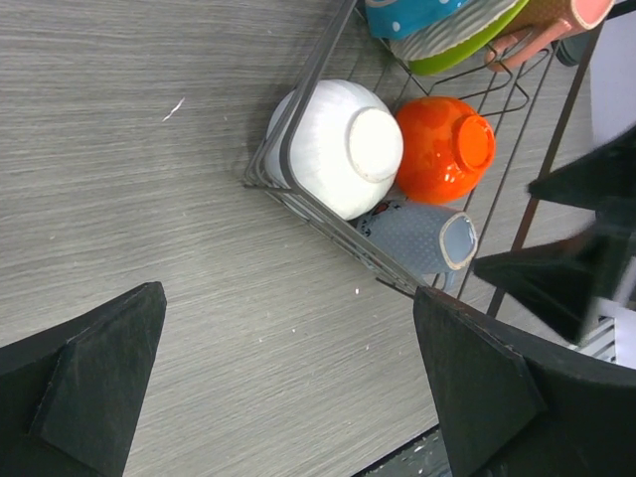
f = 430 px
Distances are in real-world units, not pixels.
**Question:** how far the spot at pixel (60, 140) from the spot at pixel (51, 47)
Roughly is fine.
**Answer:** 6 centimeters

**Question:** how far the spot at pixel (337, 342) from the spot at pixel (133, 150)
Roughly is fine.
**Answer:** 26 centimeters

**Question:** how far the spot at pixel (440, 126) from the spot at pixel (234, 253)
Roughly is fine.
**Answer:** 22 centimeters

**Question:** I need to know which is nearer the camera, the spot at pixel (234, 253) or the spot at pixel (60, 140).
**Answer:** the spot at pixel (60, 140)

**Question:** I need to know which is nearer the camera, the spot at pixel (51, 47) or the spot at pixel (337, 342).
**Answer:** the spot at pixel (51, 47)

